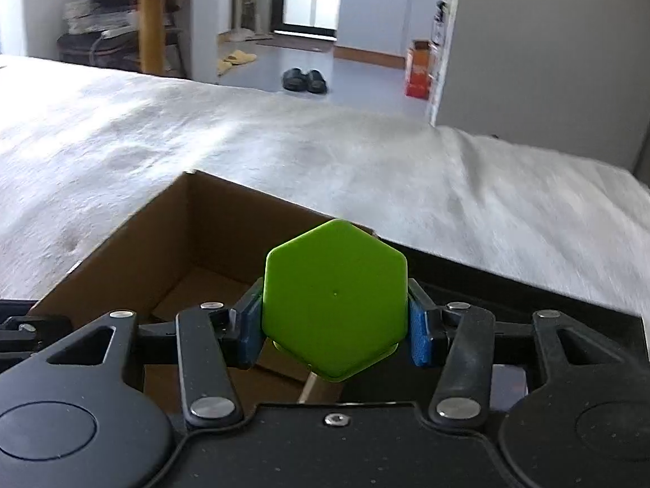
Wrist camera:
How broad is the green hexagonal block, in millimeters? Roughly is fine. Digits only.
40
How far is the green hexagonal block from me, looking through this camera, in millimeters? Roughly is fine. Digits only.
111
